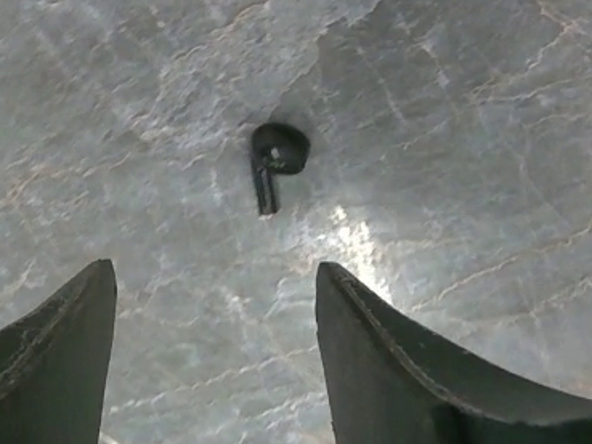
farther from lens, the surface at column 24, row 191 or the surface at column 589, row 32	surface at column 24, row 191
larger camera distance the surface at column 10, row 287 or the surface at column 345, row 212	surface at column 10, row 287
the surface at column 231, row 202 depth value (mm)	204
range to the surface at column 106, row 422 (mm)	251
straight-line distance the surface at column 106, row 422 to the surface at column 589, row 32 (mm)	217
